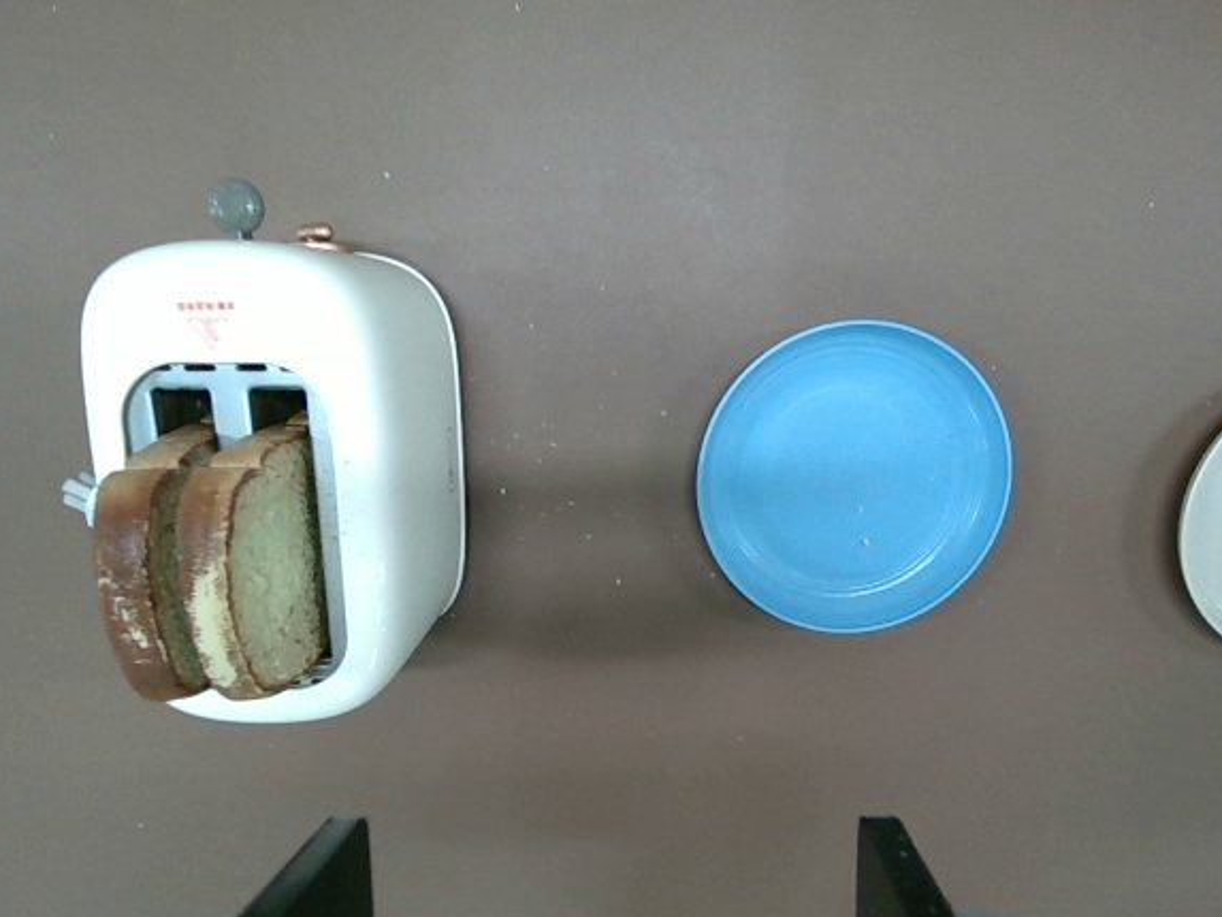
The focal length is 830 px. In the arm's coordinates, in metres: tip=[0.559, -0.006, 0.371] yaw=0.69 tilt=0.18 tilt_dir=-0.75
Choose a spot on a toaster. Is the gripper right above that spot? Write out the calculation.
Toaster: at (242, 331)
Going straight down, the gripper lands at: (637, 461)
Gap right in the picture ≈ -0.163 m
Gap up in the picture ≈ 0.092 m
Picture right, in the arm's axes = (cos(yaw), sin(yaw)) = (cos(0.69), sin(0.69)) = (0.771, 0.637)
Picture up, in the arm's axes = (-sin(yaw), cos(yaw)) = (-0.637, 0.771)
Move = gap right × picture right + gap up × picture up = -0.163 × (0.771, 0.637) + 0.092 × (-0.637, 0.771) = (-0.184, -0.033) m
Target = tip + move = (0.559, -0.006) + (-0.184, -0.033) = (0.375, -0.039) m
Length of the move = √((-0.184)² + (-0.033)²) = 0.187 m
Lined up (within 0.02 m)? 0.187 ≥ 0.02, so no
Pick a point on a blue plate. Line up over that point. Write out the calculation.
Blue plate: at (858, 448)
Going straight down, the gripper lands at: (637, 461)
Gap right in the picture ≈ 0.141 m
Gap up in the picture ≈ 0.006 m
Picture right, in the arm's axes = (cos(yaw), sin(yaw)) = (cos(0.69), sin(0.69)) = (0.771, 0.637)
Picture up, in the arm's axes = (-sin(yaw), cos(yaw)) = (-0.637, 0.771)
Move = gap right × picture right + gap up × picture up = 0.141 × (0.771, 0.637) + 0.006 × (-0.637, 0.771) = (0.105, 0.094) m
Target = tip + move = (0.559, -0.006) + (0.105, 0.094) = (0.664, 0.088) m
Length of the move = √(0.105² + 0.094²) = 0.141 m
Already lined up (within 0.02 m)? 0.141 ≥ 0.02, so no
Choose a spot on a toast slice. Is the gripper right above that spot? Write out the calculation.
Toast slice: at (137, 500)
Going straight down, the gripper lands at: (637, 461)
Gap right in the picture ≈ -0.186 m
Gap up in the picture ≈ 0.033 m, after correcting for the viewing angle (in raw pixels, the point is below the landing spot)
Picture right, in the arm's axes = (cos(yaw), sin(yaw)) = (cos(0.69), sin(0.69)) = (0.771, 0.637)
Picture up, in the arm's axes = (-sin(yaw), cos(yaw)) = (-0.637, 0.771)
Move = gap right × picture right + gap up × picture up = -0.186 × (0.771, 0.637) + 0.033 × (-0.637, 0.771) = (-0.164, -0.093) m
Target = tip + move = (0.559, -0.006) + (-0.164, -0.093) = (0.395, -0.099) m
Length of the move = √((-0.164)² + (-0.093)²) = 0.189 m
Lined up (within 0.02 m)? 0.189 ≥ 0.02, so no
